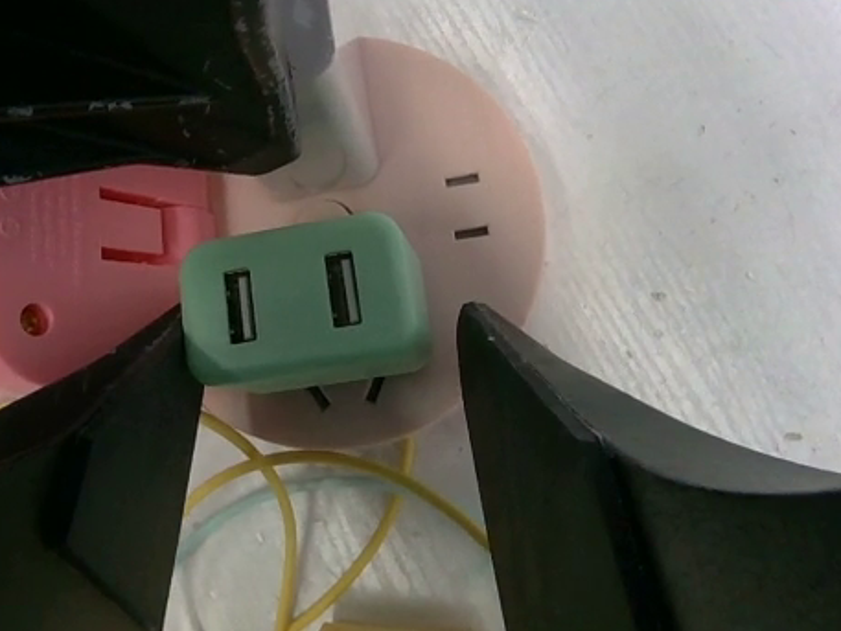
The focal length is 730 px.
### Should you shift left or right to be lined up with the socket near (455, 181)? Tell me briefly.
Confirmed: right.

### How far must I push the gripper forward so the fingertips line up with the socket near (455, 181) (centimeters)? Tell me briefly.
About 3.4 centimeters, forward only.

